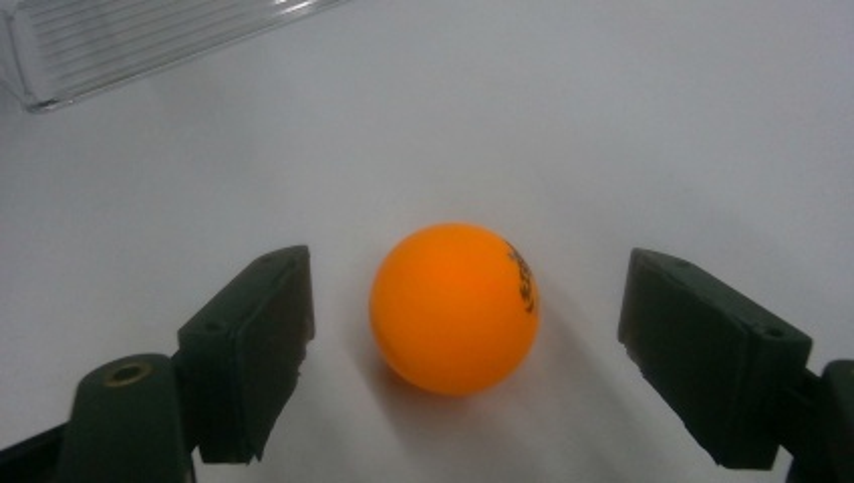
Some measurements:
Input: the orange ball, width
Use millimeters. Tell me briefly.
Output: A grasp on the orange ball requires a jaw opening of about 38 millimeters.
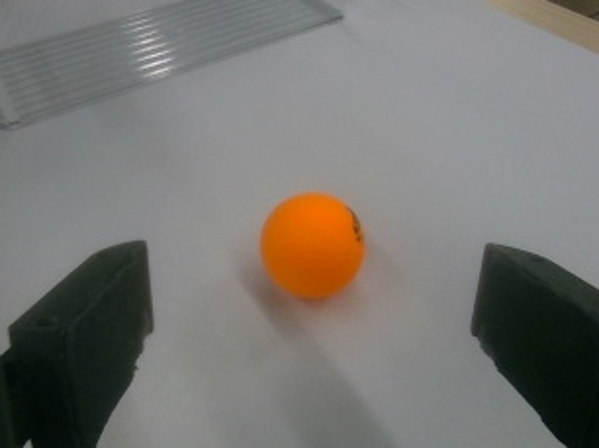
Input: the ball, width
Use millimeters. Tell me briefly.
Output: A grasp on the ball requires a jaw opening of about 38 millimeters.
